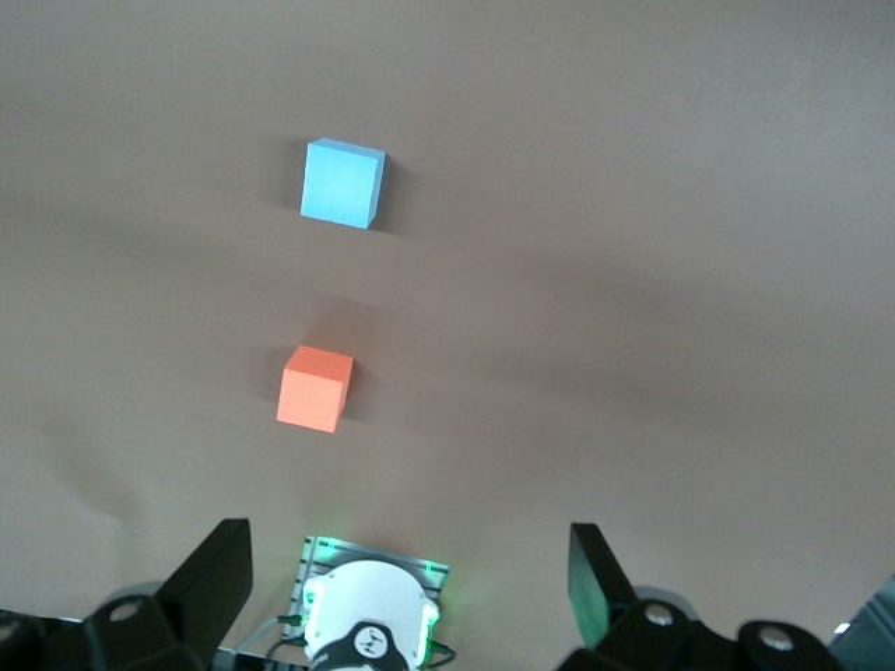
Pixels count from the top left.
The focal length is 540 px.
Pick the farther one: the blue block at (341, 182) or the orange block at (316, 390).
Answer:
the orange block
Looking at the orange block at (316, 390), how wide is it? (Unit: centimetres) Round it.
Answer:
about 7 centimeters
